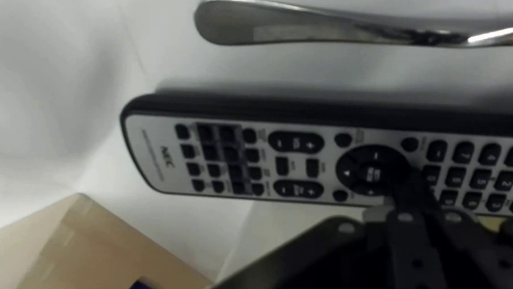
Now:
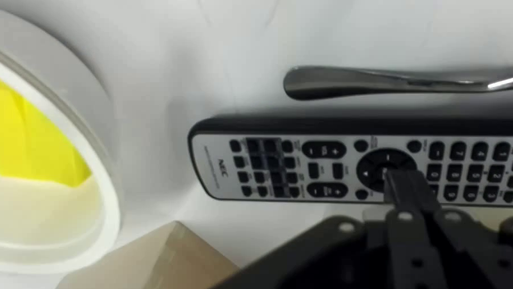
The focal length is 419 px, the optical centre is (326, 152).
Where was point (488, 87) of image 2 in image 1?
[467, 41]
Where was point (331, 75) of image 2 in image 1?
[259, 12]
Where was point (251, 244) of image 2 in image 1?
[175, 224]
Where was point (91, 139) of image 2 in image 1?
out of view
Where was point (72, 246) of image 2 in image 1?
out of view
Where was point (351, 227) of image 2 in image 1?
on the gripper
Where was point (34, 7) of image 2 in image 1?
out of view
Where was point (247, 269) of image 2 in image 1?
on the gripper
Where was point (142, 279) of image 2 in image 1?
[25, 266]
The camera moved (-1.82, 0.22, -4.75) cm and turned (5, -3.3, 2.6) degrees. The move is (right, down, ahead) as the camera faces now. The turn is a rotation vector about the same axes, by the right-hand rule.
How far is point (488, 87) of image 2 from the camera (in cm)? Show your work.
In image 1: (467, 41)
Lens distortion: small
Corrected for the turn = (467, 41) rotated by (-5, 3.3, -2.6) degrees = (487, 71)
Shift in y = 71 - 87 = -16 px
Pixels from centre = 71 - 152 = -81 px
Depth = (focal length * move down - pixels from centre * move ahead) / shift = (419 * 0.22 - (-81) * (-4.75)) / (-16) = (92.18 - 384.75) / (-16) = -292.57 / (-16) = 18.3 cm
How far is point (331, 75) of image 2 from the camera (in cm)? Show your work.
In image 1: (259, 12)
Lens distortion: small
Corrected for the turn = (259, 12) rotated by (-5, 3.3, -2.6) degrees = (280, 55)
Shift in x = 280 - 331 = -51 px
Pixels from centre = 280 - 326 = -46 px
Depth = (focal length * move right - pixels from centre * move ahead) / shift = (419 * (-1.82) - (-46) * (-4.75)) / (-51) = (-762.58 - 218.5) / (-51) = -981.08 / (-51) = 19.2 cm
